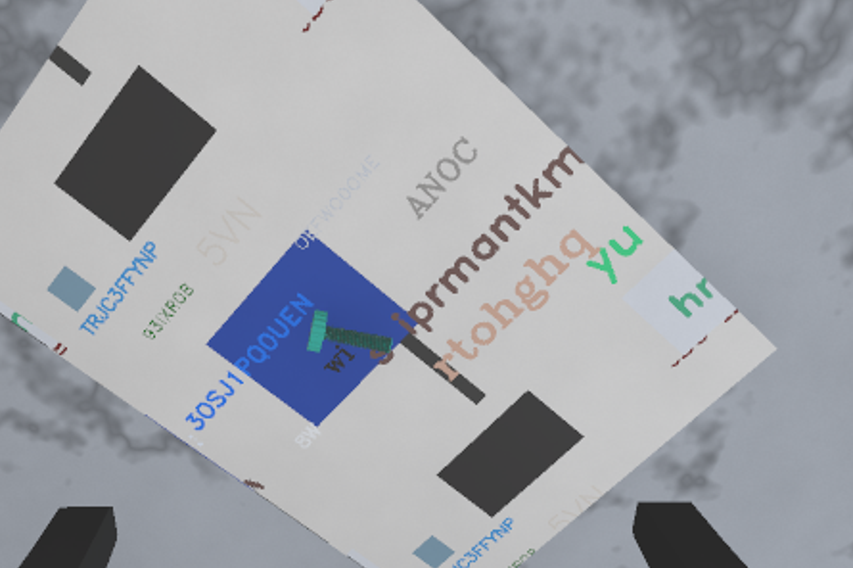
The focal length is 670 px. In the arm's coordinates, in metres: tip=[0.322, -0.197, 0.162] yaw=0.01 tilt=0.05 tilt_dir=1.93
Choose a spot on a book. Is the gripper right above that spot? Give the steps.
Book: pixel (349, 196)
Where the gripper would land: (361, 251)
Gap right in the image ≈ -0.004 m
Gap up in the image ≈ 0.016 m
Image right, in the arm's axes = (cos(yaw), sin(yaw)) = (cos(0.01), sin(0.01)) = (1.000, 0.010)
Image up, in the arm's axes = (-sin(yaw), cos(yaw)) = (-0.010, 1.000)
Move = gap right · image right + gap up · image up = -0.004 · (1.000, 0.010) + 0.016 · (-0.010, 1.000) = (-0.004, 0.016) m
Target = tip + move = (0.322, -0.197) + (-0.004, 0.016) = (0.318, -0.181) m
Length of the move = √((-0.004)² + 0.016²) = 0.016 m
Lined up (within 0.02 m)? 0.016 < 0.02, so yes
